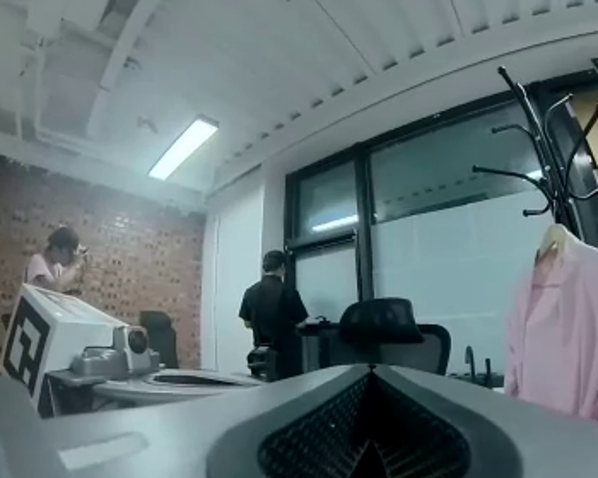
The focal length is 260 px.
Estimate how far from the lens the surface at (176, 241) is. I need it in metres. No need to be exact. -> 3.3
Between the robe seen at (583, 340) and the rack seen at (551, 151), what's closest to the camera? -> robe
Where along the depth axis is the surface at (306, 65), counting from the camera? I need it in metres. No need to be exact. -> 1.8
